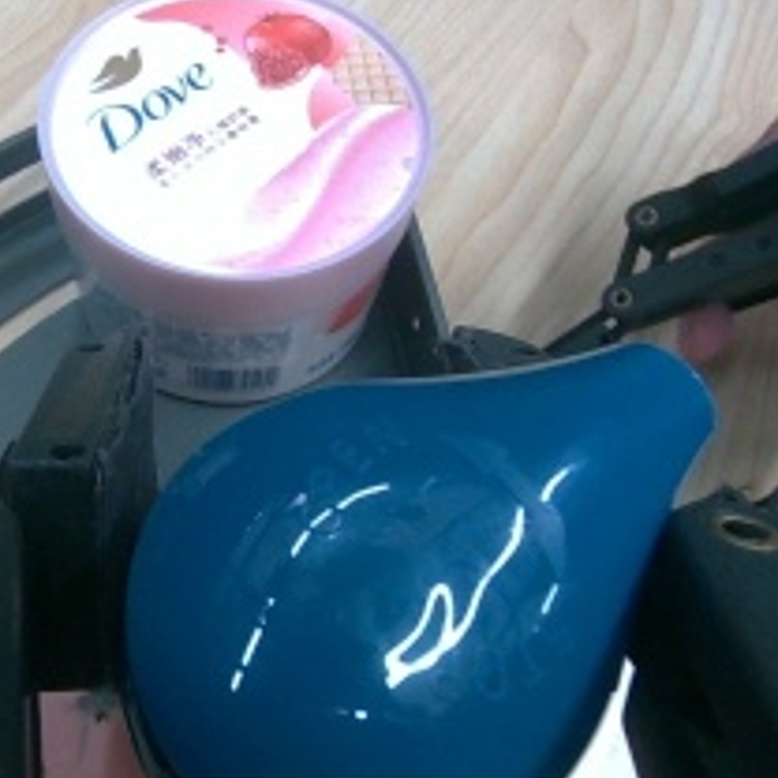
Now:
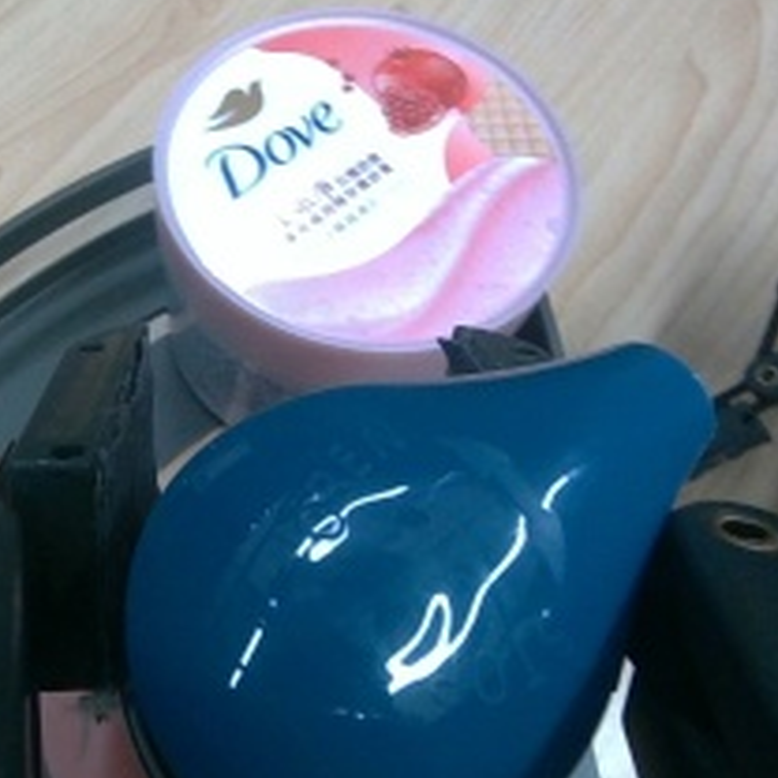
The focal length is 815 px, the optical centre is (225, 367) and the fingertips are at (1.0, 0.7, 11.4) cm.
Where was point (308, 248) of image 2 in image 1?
[181, 192]
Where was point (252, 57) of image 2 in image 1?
[132, 27]
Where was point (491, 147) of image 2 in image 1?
[353, 97]
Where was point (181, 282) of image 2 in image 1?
[69, 231]
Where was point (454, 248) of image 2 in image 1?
[316, 187]
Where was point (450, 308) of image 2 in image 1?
[312, 240]
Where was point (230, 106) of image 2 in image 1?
[110, 71]
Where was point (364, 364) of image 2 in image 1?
[236, 295]
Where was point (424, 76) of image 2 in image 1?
[291, 37]
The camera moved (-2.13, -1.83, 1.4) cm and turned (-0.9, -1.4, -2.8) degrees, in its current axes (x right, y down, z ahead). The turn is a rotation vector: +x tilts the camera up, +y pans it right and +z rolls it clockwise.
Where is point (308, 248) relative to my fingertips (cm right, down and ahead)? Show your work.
In image 1: (181, 192)
Lens distortion: small
Without the rotation = (181, 192) rotated by (0.9, 1.4, 2.8) degrees = (210, 177)
Parallax in x = 210 - 308 = -98 px
Pixels from centre = 210 - 225 = -15 px
Depth = (focal length * move right - pixels from centre * move ahead) / parallax = (815 * (-2.13) - (-15) * 1.4) / (-98) = (-1735.95 - (-21)) / (-98) = -1714.95 / (-98) = 17.5 cm
Right of the camera = (x - centre x) * depth / focal length = (308 - 225) * 17.5 / 815 = 1.8 cm
Down from the camera = (y - centre y) * depth / focal length = (248 - 367) * 17.5 / 815 = -2.6 cm
Offset = (right, down, depth) - fingertips = (1.8, -2.6, 17.5) - (1.0, 0.7, 11.4) = (0.8, -3.3, 6.1) cm
If I closed now, would that point be between the fingertips? no
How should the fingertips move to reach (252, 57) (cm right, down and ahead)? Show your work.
In image 1: (132, 27)
Lens distortion: small
Without the rotation = (132, 27) rotated by (0.9, 1.4, 2.8) degrees = (169, 9)
Parallax in x = 169 - 252 = -83 px
Pixels from centre = 169 - 225 = -56 px
Depth = (focal length * move right - pixels from centre * move ahead) / parallax = (815 * (-2.13) - (-56) * 1.4) / (-83) = (-1735.95 - (-78.4)) / (-83) = -1657.55 / (-83) = 20.0 cm
Right of the camera = (x - centre x) * depth / focal length = (252 - 225) * 20.0 / 815 = 0.7 cm
Down from the camera = (y - centre y) * depth / focal length = (57 - 367) * 20.0 / 815 = -7.6 cm
Offset = (right, down, depth) - fingertips = (0.7, -7.6, 20.0) - (1.0, 0.7, 11.4) = (-0.3, -8.3, 8.6) cm
If I closed now, would that point be between the fingertips? no
